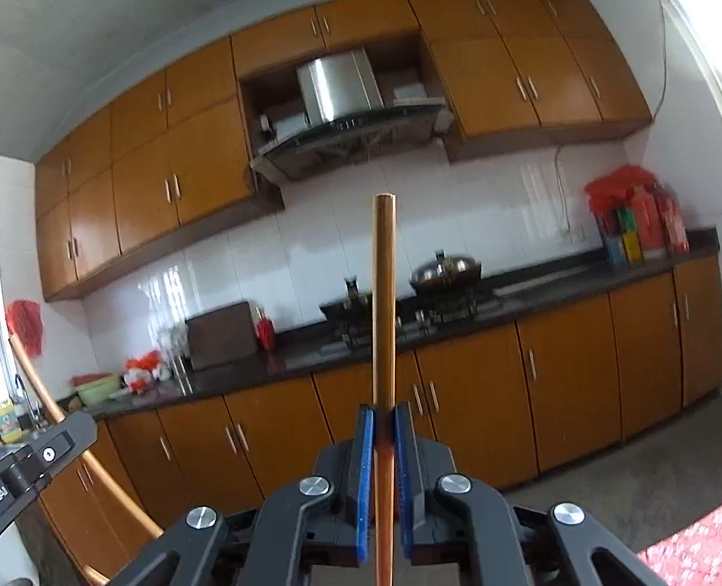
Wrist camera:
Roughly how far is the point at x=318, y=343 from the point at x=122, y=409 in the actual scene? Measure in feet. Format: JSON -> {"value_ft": 3.3}
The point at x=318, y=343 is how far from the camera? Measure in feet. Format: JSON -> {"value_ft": 5.2}
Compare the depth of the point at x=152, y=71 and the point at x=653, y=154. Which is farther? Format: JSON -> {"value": "point at x=152, y=71"}
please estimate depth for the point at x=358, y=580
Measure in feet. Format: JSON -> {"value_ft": 3.2}
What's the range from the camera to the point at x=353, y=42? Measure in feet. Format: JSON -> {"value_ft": 4.7}
